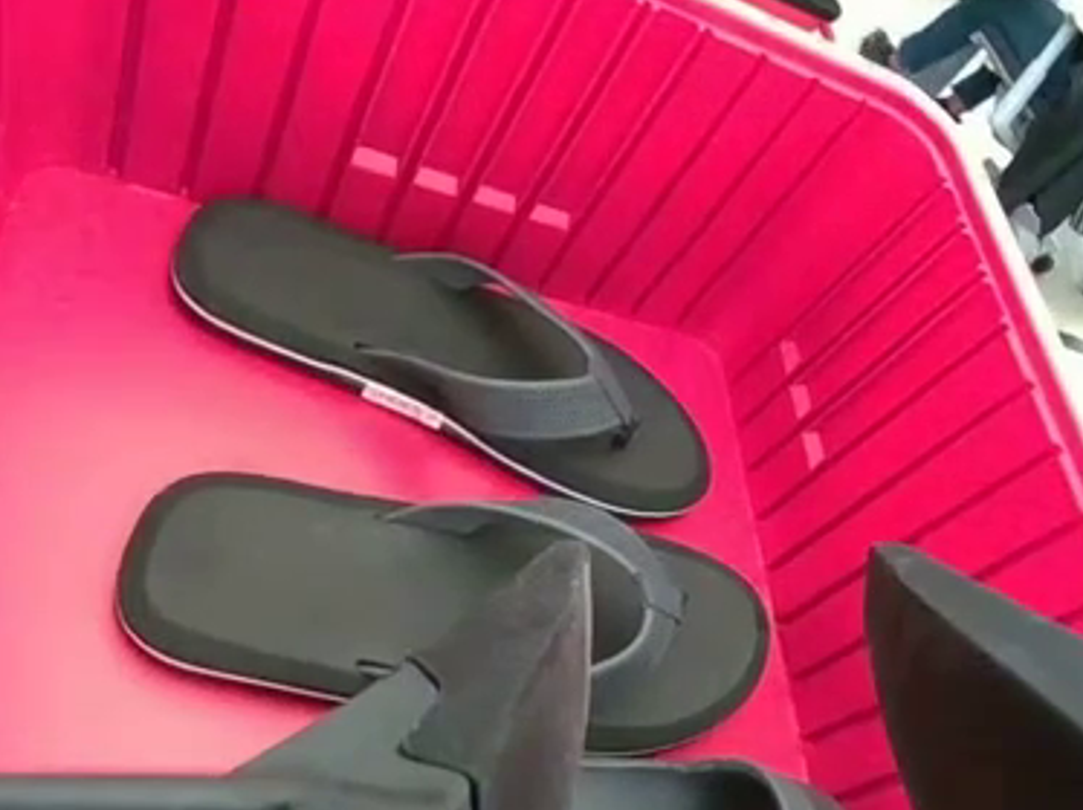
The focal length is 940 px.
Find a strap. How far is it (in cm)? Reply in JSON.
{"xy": [569, 409], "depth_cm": 44.6}
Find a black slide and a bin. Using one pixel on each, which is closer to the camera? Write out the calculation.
Black slide: at (415, 328), depth ≈ 47.0 cm
Bin: at (15, 70), depth ≈ 38.1 cm
Depths: 38.1 < 47.0
Answer: bin
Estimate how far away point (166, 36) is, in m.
0.40
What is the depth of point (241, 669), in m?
0.35
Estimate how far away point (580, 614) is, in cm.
9.0
